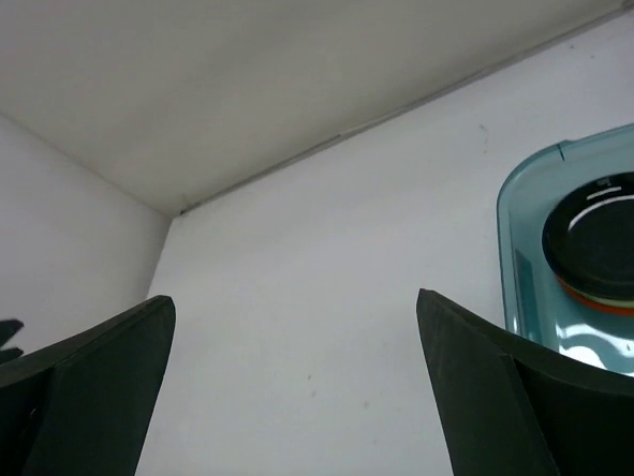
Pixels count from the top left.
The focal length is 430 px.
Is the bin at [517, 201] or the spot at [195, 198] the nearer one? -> the bin at [517, 201]
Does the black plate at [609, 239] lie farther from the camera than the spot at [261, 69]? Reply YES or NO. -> NO
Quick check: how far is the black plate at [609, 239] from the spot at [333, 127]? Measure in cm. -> 58.7 cm
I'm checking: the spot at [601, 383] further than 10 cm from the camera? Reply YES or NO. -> NO
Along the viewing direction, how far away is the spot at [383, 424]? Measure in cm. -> 52.4 cm
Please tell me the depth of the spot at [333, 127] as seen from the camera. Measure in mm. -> 901 mm
